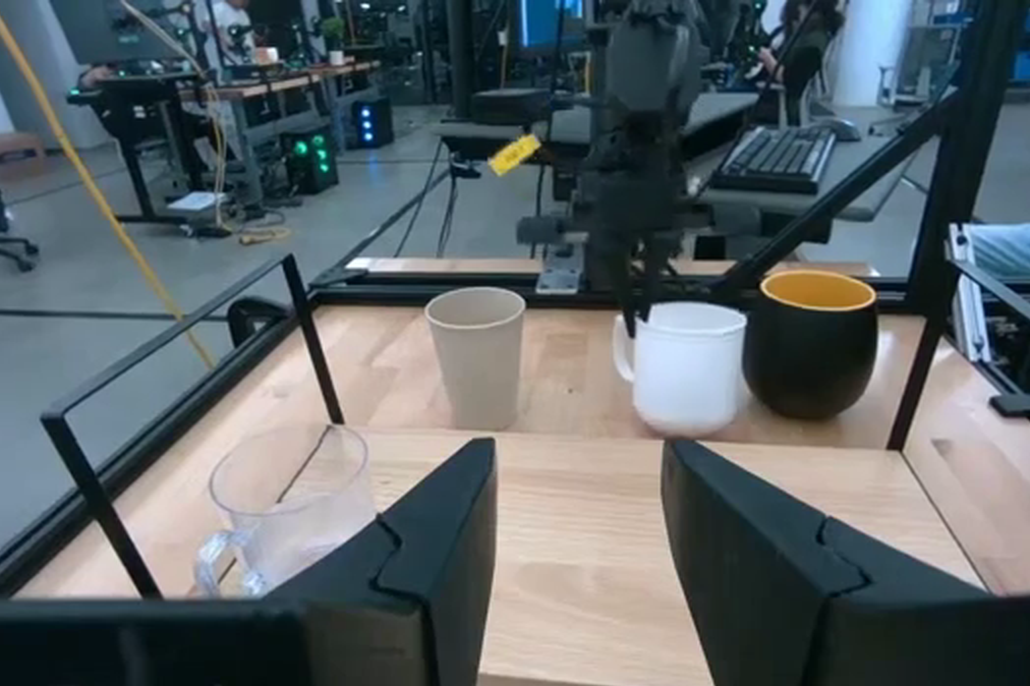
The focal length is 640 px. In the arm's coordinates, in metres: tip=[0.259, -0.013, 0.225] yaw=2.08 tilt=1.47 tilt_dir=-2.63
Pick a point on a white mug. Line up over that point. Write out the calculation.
White mug: at (683, 372)
Where the gripper would land: below the image
Offset right in the image ≈ 0.104 m
Offset up in the image ≈ 0.340 m
Image right, in the arm's axes = (cos(yaw), sin(yaw)) = (cos(2.08), sin(2.08)) = (-0.487, 0.873)
Image up, in the arm's axes = (-sin(yaw), cos(yaw)) = (-0.873, -0.487)
Move = offset right × image right + offset up × image up = 0.104 × (-0.487, 0.873) + 0.340 × (-0.873, -0.487) = (-0.347, -0.075) m
New position = tip + move = (0.259, -0.013) + (-0.347, -0.075) = (-0.088, -0.088) m
Distance to move = √((-0.347)² + (-0.075)²) = 0.355 m
Already lined up (within 0.02 m)? 0.355 ≥ 0.02, so no
